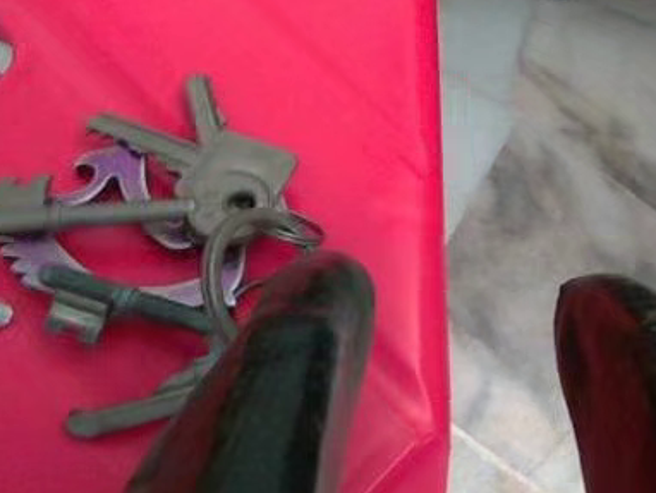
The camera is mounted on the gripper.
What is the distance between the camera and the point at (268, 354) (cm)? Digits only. 6.9
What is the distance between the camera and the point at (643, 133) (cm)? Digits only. 78.8
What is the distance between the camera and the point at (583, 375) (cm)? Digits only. 8.9
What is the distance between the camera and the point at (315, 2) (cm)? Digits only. 20.6
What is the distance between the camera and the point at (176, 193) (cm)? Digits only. 16.2
